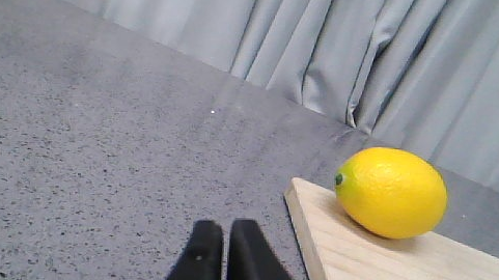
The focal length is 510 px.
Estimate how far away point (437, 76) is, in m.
0.750
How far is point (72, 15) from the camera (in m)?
0.657
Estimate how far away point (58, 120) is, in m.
0.380
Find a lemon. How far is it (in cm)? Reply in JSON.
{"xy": [390, 192], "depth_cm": 35.7}
